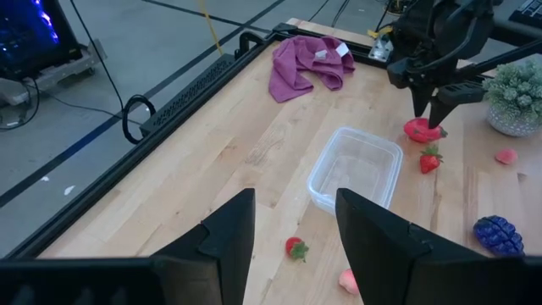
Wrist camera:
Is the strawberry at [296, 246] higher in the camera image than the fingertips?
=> No.
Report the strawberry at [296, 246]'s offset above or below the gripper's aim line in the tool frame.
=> Down by 0.194 meters.
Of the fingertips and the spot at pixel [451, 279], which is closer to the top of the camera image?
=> The fingertips.
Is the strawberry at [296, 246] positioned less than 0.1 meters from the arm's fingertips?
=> No.
